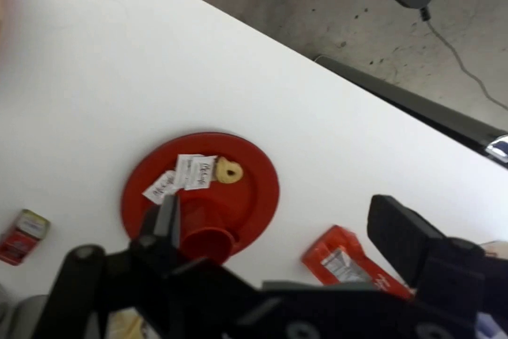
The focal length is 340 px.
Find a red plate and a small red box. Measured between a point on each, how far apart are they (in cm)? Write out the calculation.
Red plate: at (245, 199), depth ~ 59.6 cm
Small red box: at (19, 239), depth ~ 51.6 cm
Difference across the image ~ 35.0 cm
Depth difference = 59.6 - 51.6 = 8.0 cm
Straight-line distance = sqrt(difference across the image**2 + depth difference**2) = sqrt(35.0**2 + 8.0**2) = 35.9 cm
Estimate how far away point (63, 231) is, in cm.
56.6
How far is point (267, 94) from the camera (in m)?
0.52
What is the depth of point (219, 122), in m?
0.52
